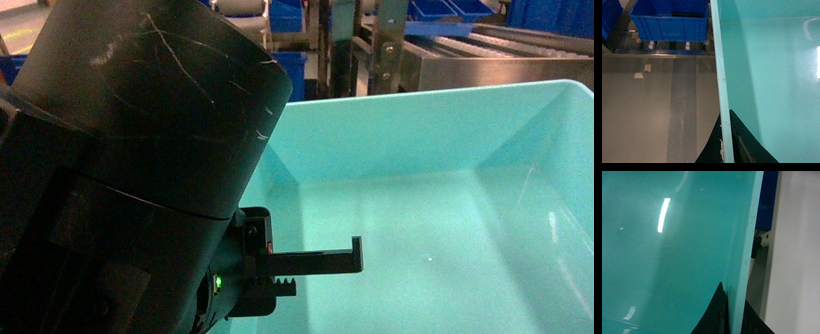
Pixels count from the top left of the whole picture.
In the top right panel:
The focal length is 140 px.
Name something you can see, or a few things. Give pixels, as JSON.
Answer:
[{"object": "dark blue crate", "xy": [670, 20]}]

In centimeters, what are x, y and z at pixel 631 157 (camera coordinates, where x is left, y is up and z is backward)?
(47.1, -42.3, -79.5)

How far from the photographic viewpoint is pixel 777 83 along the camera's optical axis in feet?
0.556

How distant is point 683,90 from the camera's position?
100.8 centimetres

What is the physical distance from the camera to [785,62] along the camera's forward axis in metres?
0.176

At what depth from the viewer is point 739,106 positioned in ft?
0.516

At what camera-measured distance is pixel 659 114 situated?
36.55 inches

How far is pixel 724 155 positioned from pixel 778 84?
12.6cm

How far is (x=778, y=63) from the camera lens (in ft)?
0.575

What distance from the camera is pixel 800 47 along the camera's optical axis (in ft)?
0.599

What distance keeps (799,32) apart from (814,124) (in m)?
0.121

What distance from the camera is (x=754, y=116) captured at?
0.513 ft

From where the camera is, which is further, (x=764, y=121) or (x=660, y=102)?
(x=660, y=102)

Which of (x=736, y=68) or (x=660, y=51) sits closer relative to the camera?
(x=736, y=68)

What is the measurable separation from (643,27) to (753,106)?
2.738ft

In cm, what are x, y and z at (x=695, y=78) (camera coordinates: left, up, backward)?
(13.3, 4.6, -104.8)

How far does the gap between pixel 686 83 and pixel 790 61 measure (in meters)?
0.905
